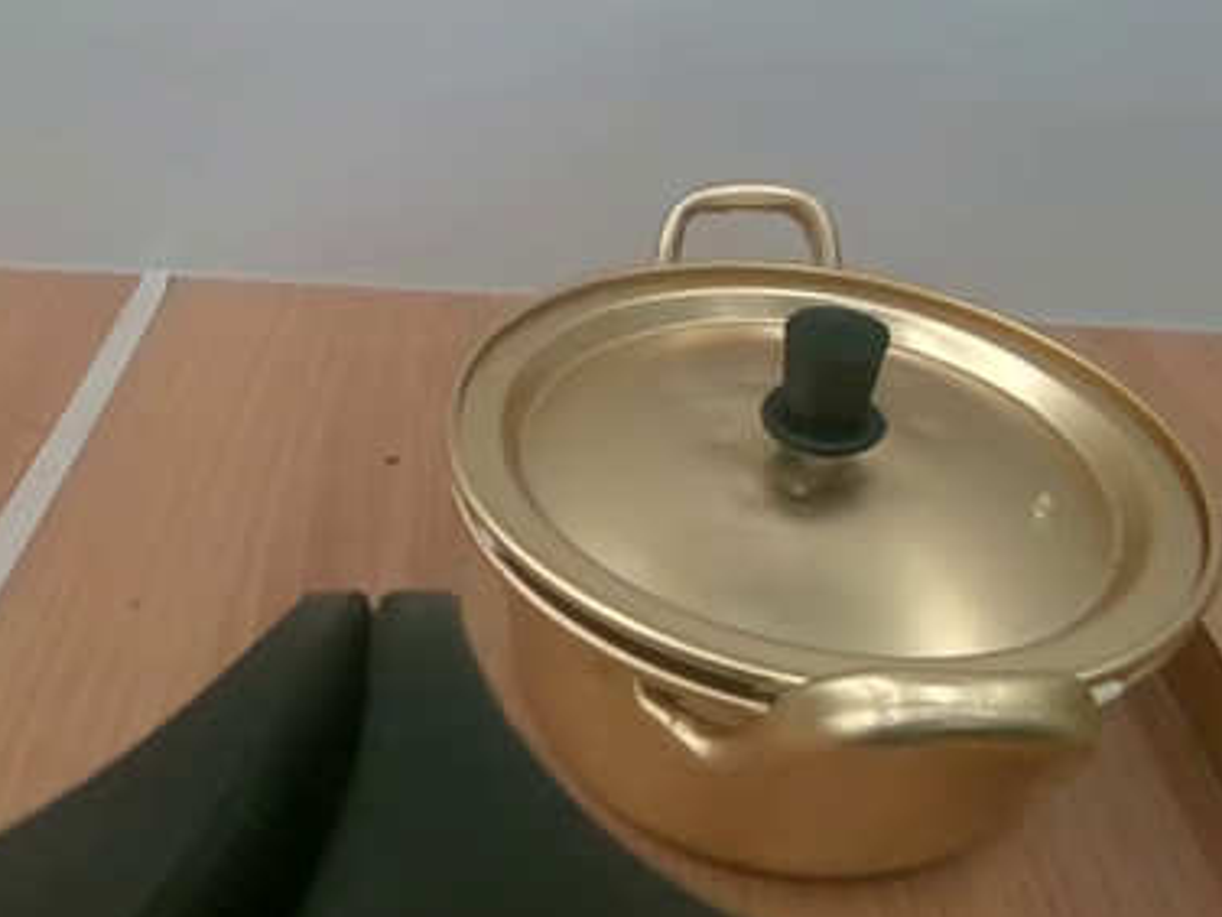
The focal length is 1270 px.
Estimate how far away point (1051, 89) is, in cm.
45.4
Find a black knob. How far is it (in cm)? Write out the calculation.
Location: (830, 382)
Edge pixels: (822, 457), (828, 307)
Span in pixels = sqrt((828 - 822)^2 + (457 - 307)^2) = 150 px
True span ≈ 3.4 cm
Distance = focal length * true span / span in pixels = 1270 * 3.4 / 150 = 28.8 cm
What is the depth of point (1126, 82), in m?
0.451
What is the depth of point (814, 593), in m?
0.247
